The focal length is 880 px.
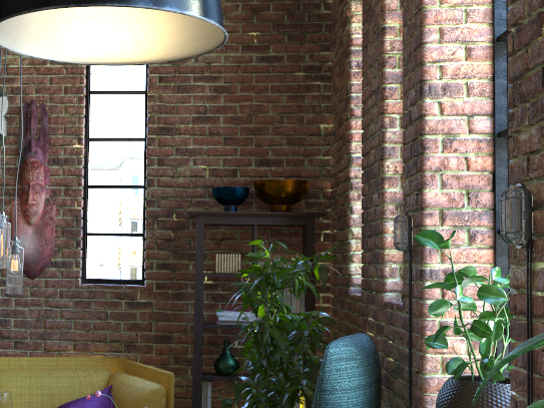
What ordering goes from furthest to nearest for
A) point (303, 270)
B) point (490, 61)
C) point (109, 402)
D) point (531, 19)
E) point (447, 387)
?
point (109, 402) → point (303, 270) → point (490, 61) → point (447, 387) → point (531, 19)

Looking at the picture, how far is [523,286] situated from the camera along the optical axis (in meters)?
2.29

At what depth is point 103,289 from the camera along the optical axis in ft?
18.1

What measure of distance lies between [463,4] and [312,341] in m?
1.94

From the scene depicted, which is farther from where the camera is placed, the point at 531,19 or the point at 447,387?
the point at 447,387

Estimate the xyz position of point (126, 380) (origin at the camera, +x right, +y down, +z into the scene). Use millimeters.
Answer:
(-837, 1033, 5103)

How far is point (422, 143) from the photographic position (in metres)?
3.33

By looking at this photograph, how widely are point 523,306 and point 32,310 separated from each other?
383cm

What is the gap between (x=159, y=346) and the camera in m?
5.51

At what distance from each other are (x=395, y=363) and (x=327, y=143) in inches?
86.1

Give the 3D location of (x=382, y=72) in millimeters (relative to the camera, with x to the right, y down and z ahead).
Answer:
(473, -580, 4080)

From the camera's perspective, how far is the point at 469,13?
133 inches

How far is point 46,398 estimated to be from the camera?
510cm

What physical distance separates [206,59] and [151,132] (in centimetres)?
58

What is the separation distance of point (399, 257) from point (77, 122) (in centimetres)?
247

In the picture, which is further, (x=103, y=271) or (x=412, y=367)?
(x=103, y=271)

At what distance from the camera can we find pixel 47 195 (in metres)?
5.47

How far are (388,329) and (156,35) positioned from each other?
2.07 metres

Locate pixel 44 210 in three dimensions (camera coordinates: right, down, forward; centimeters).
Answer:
(-142, 4, 545)

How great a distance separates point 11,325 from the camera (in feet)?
17.9

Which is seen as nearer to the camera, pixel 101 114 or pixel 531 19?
pixel 531 19

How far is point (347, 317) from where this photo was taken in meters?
4.93

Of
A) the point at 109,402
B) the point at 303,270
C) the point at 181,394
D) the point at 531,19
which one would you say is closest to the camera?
the point at 531,19
